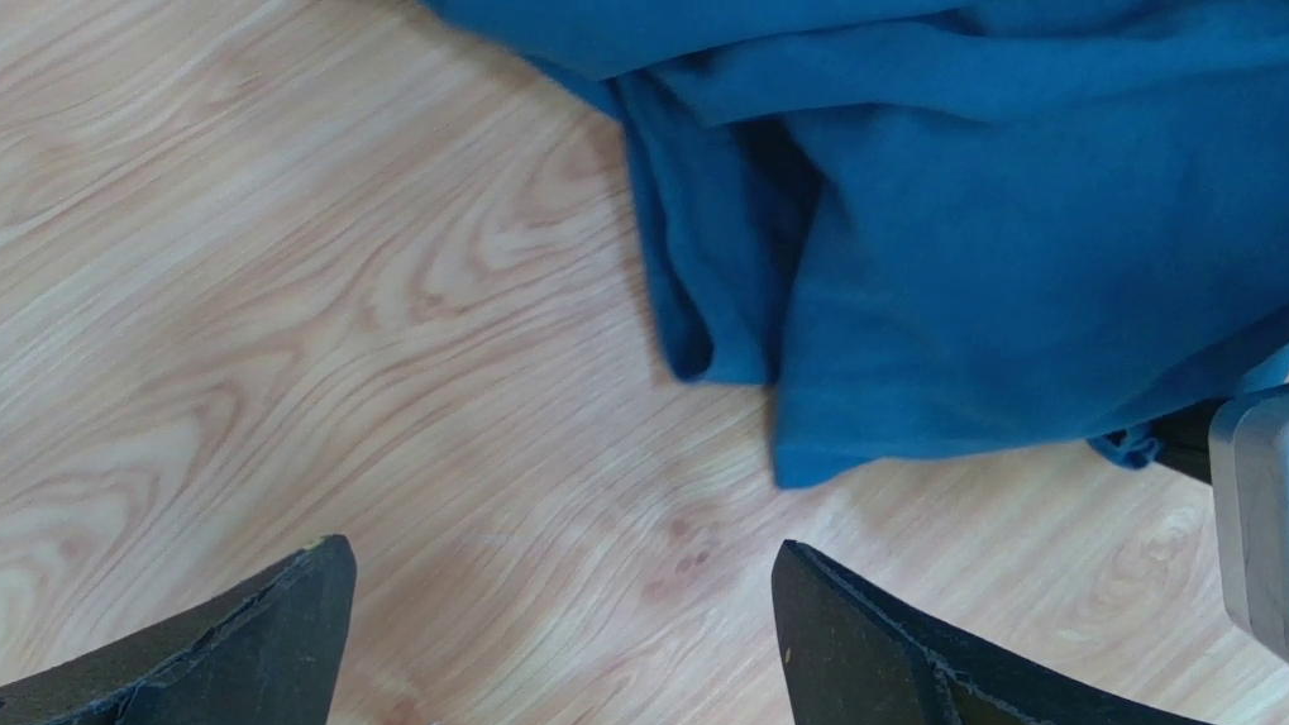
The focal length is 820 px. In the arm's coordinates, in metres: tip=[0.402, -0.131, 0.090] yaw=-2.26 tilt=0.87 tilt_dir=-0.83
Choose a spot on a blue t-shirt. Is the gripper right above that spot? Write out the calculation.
Blue t-shirt: pixel (982, 228)
Going straight down, the gripper lands at: (515, 525)
Gap right in the image ≈ 0.092 m
Gap up in the image ≈ 0.069 m
Image right, in the arm's axes = (cos(yaw), sin(yaw)) = (cos(-2.26), sin(-2.26)) = (-0.636, -0.772)
Image up, in the arm's axes = (-sin(yaw), cos(yaw)) = (0.772, -0.636)
Move = gap right × image right + gap up × image up = 0.092 × (-0.636, -0.772) + 0.069 × (0.772, -0.636) = (-0.005, -0.115) m
Goal = tip + move = (0.402, -0.131) + (-0.005, -0.115) = (0.397, -0.246) m
Length of the move = √((-0.005)² + (-0.115)²) = 0.115 m
Lined up (within 0.02 m)? 0.115 ≥ 0.02, so no
